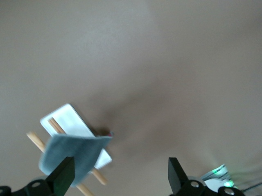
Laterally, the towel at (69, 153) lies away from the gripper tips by 143 millimeters to the left.
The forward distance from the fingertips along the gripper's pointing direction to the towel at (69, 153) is 215 millimeters.
